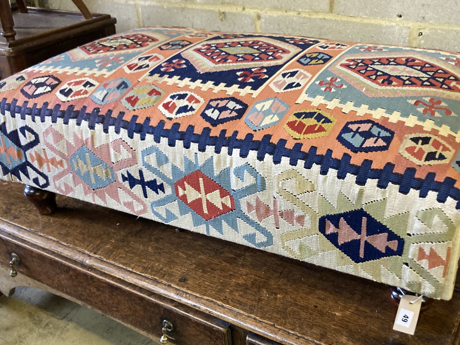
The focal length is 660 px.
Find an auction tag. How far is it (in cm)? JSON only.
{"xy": [408, 314], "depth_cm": 123.3}
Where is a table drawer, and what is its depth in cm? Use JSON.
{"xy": [114, 297], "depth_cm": 149.6}
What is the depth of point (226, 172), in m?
1.237
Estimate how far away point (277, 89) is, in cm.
128.9
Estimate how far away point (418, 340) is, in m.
1.229
